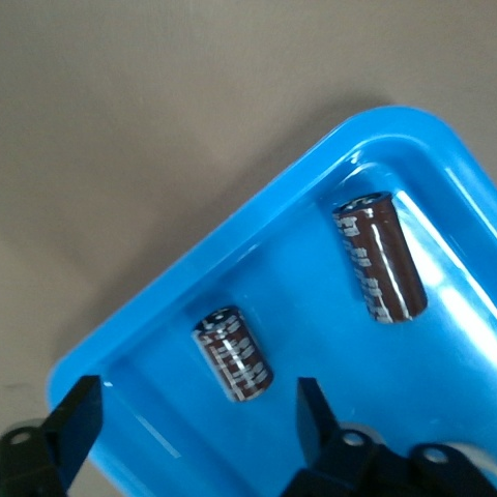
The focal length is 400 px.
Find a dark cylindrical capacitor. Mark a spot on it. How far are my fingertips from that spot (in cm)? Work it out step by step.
Where the fingertips would meet: at (198, 404), depth ≈ 16.4 cm
Dark cylindrical capacitor: at (367, 222), depth ≈ 19.1 cm
Forward = object depth - fingertip depth = 19.1 - 16.4 = 2.7 cm
Right of the fingertips ≈ 7.8 cm
Down from the fingertips ≈ -7.7 cm
Total distance = sqrt(forward^2 + right^2 + down^2) = sqrt(2.7^2 + 7.8^2 + (-7.7)^2) = 11.3 cm
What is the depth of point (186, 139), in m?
0.219
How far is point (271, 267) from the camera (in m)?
0.229
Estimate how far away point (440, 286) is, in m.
0.220
